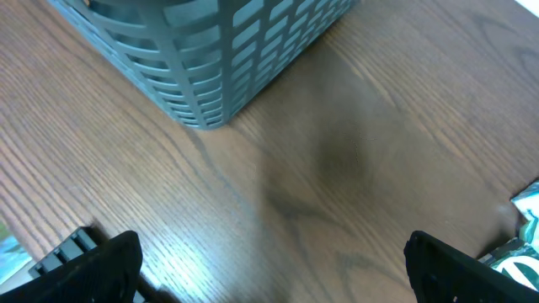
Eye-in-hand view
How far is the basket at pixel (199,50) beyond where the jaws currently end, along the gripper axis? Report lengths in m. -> About 0.096 m
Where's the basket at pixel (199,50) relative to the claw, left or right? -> Left
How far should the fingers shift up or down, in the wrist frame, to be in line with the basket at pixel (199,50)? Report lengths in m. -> Up: 0.055 m
